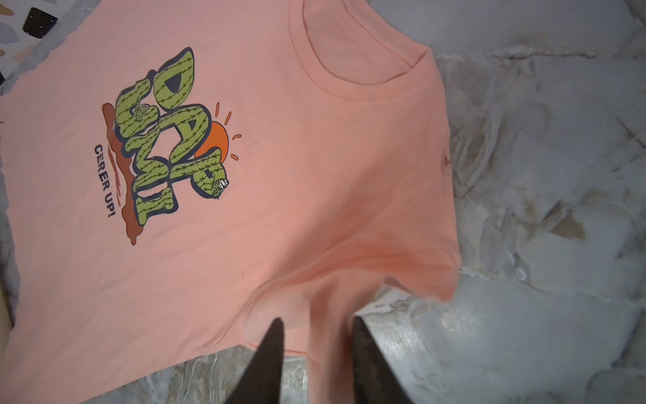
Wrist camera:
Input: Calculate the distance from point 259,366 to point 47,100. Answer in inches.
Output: They're about 22.7 in apart.
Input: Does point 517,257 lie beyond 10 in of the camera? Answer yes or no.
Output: No
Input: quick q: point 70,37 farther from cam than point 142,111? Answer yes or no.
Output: Yes
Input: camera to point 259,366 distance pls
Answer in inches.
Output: Depth: 2.7 in.
